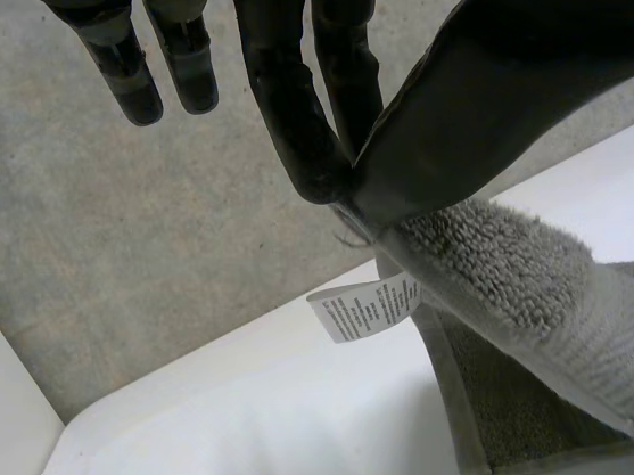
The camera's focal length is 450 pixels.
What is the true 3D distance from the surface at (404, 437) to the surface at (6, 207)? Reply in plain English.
The 3D distance between the surface at (404, 437) and the surface at (6, 207) comes to 57.0 cm.
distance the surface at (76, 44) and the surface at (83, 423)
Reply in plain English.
The surface at (76, 44) and the surface at (83, 423) are 49.6 cm apart.
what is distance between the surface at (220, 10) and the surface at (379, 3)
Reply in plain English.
In the real scene, the surface at (220, 10) and the surface at (379, 3) are separated by 24.3 cm, point to point.
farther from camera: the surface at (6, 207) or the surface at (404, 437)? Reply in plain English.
Of the surface at (6, 207) and the surface at (404, 437), the more distant from the viewpoint is the surface at (6, 207).
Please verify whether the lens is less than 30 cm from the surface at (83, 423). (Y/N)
N.
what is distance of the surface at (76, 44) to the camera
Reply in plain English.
From the viewpoint of this photo, the surface at (76, 44) is 58.7 cm away.
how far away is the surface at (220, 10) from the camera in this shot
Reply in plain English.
The distance between the lens and the surface at (220, 10) is 62.5 cm.
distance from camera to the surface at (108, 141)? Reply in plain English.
Measured from the camera, the surface at (108, 141) is 61.3 cm away.
